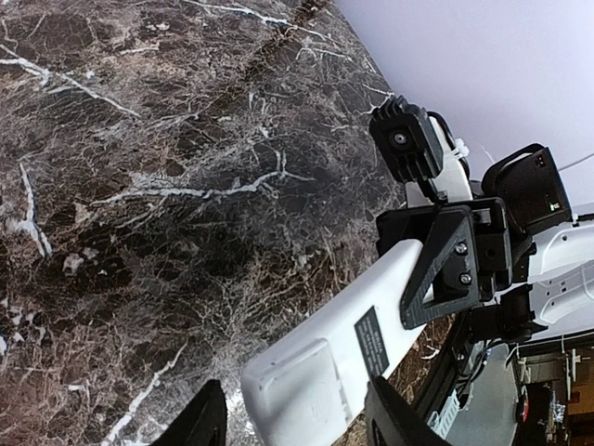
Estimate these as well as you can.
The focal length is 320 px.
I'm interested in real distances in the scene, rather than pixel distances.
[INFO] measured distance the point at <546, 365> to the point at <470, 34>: 433.7 cm.
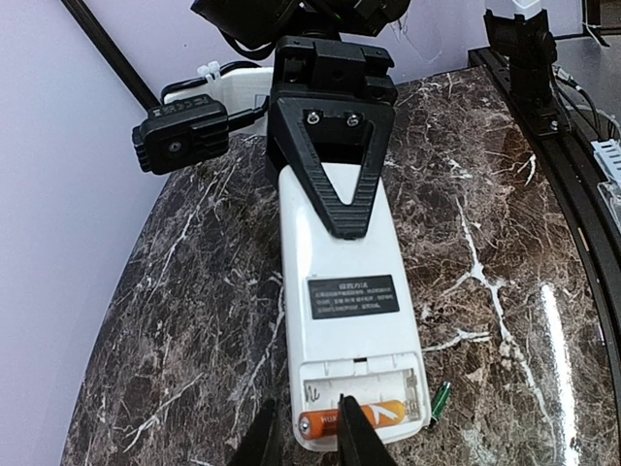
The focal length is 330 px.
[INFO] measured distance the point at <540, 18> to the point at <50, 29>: 87.4 cm.
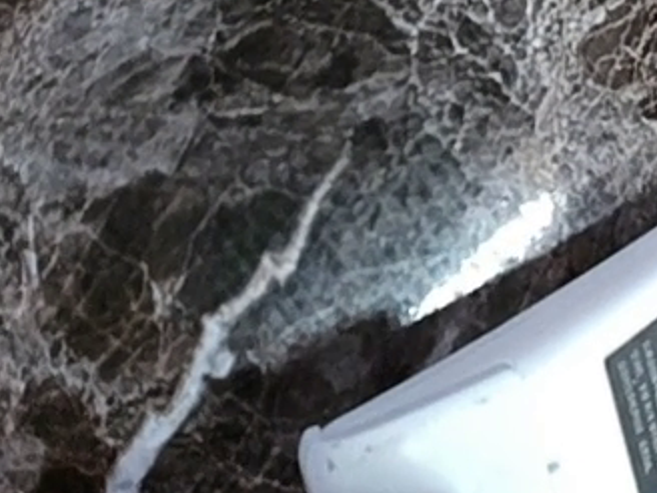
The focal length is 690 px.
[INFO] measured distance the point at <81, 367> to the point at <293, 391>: 3.3 cm.
